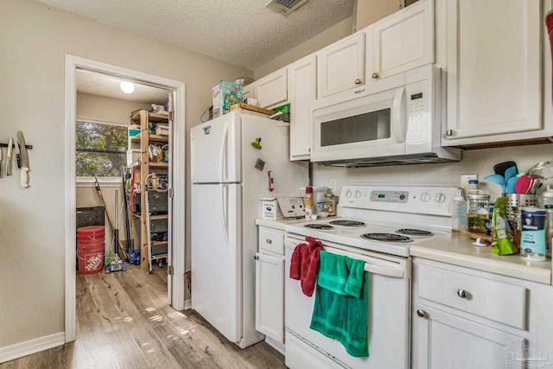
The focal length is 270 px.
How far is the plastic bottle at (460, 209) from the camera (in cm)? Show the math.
Endpoints: (459, 187), (459, 231)
Actual size ≈ 24.0 cm
Size in pixels = 231 − 187 = 44 px
Depth = focal length × actual size ÷ size in pixels = 270 × 24.0 ÷ 44 = 147.3 cm
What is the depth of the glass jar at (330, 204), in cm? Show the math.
Endpoints: (331, 193), (329, 216)
Actual size ≈ 18.6 cm
Size in pixels = √((331 − 329)² + (216 − 193)²) = 23 px
Depth = focal length × actual size ÷ size in pixels = 270 × 18.6 ÷ 23 = 218.3 cm
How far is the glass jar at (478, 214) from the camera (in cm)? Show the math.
Endpoints: (478, 194), (478, 233)
Actual size ≈ 19.5 cm
Size in pixels = 233 − 194 = 39 px
Depth = focal length × actual size ÷ size in pixels = 270 × 19.5 ÷ 39 = 135.0 cm
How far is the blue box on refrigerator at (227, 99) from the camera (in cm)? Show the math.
Endpoints: (222, 80), (221, 114)
Actual size ≈ 29.0 cm
Size in pixels = √((222 − 221)² + (114 − 80)²) = 34 px
Depth = focal length × actual size ÷ size in pixels = 270 × 29.0 ÷ 34 = 230.3 cm
